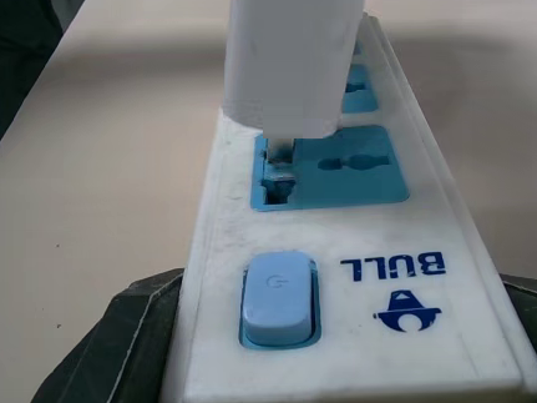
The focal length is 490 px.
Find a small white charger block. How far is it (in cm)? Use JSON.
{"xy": [420, 369], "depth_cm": 6.6}
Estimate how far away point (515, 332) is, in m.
0.07
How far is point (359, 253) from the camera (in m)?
0.08
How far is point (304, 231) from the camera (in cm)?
8.7
